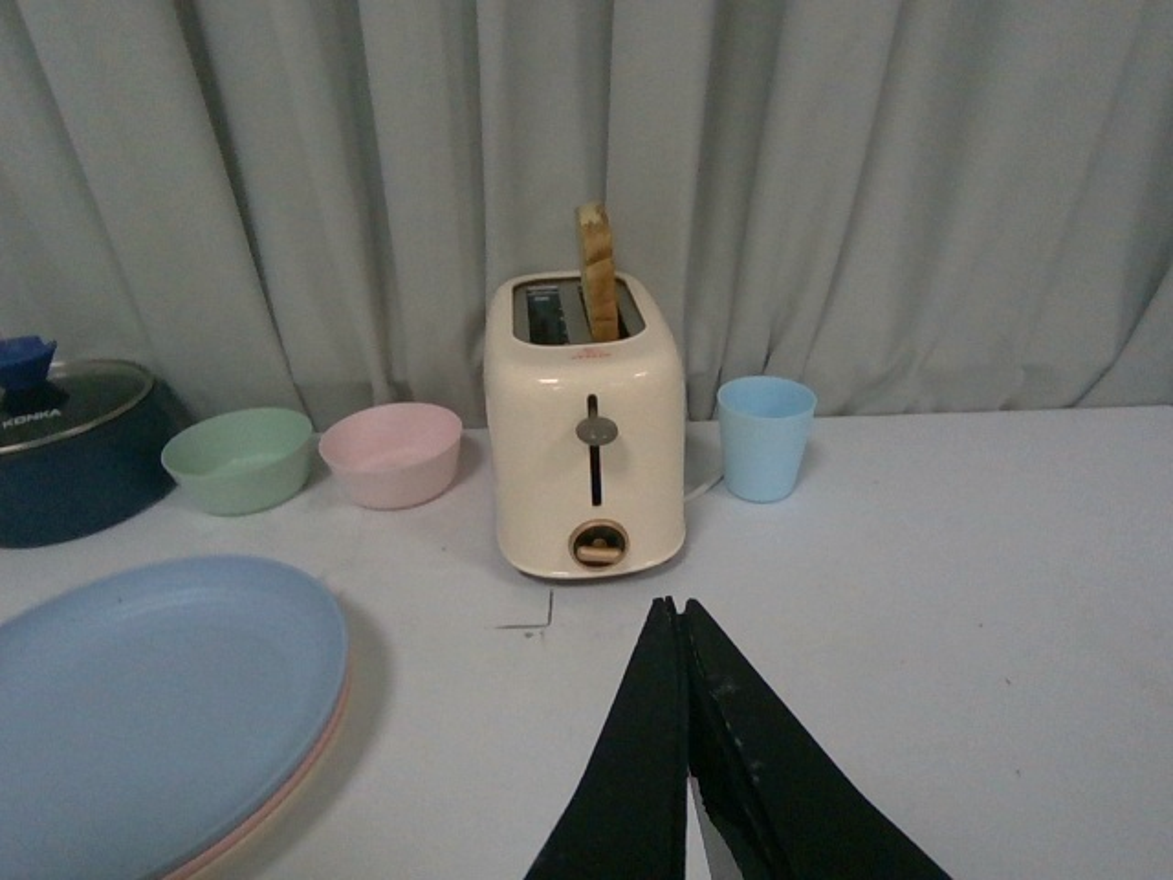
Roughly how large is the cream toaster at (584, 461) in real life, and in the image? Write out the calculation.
True size ≈ 20.0 cm
Edge pixels: (584, 305), (584, 578)
Apparent size = 578 - 305 = 273 px
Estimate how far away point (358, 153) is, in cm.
56.2
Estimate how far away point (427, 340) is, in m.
0.637
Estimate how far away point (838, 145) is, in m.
0.555
